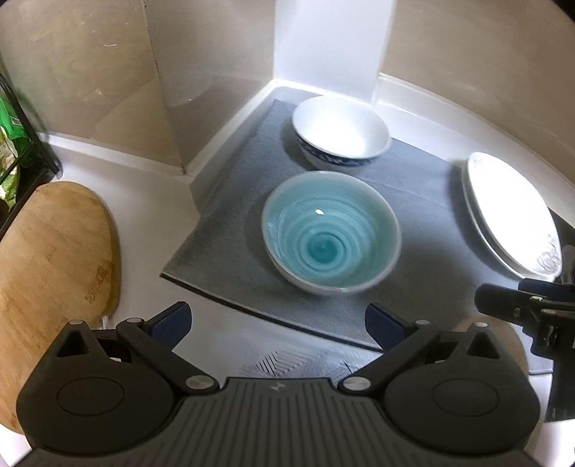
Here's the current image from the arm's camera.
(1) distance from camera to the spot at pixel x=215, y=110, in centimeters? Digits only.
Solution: 25.2
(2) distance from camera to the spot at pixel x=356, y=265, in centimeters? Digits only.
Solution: 25.1
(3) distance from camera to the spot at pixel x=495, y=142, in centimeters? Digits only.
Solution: 37.4
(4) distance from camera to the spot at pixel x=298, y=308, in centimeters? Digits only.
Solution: 23.5
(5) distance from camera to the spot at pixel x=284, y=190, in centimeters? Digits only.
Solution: 24.1
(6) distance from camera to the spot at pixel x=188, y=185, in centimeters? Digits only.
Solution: 24.3
